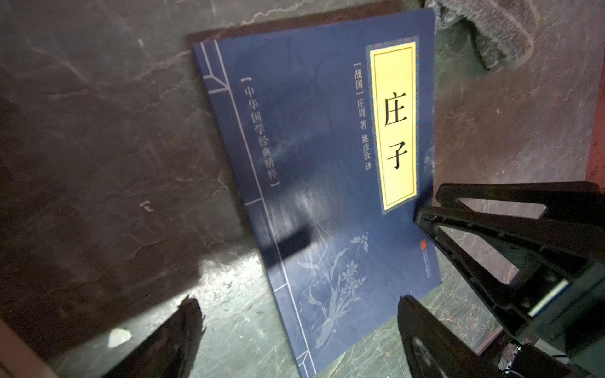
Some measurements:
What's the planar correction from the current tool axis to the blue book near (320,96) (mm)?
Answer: You'd move 11 mm right and 77 mm up.
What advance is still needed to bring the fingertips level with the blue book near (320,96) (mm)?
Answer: 59 mm along the approach axis.
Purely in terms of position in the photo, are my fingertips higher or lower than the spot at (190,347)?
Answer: In the photo, the fingertips appear higher than the spot at (190,347).
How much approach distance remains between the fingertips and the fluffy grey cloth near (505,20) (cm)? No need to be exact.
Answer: 10 cm from the fingertips.
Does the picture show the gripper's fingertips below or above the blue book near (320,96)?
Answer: In the picture, the gripper's fingertips are below the blue book near (320,96).
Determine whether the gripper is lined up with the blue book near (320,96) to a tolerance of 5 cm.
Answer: nope
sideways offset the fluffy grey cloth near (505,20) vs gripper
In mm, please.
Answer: It's 130 mm right.
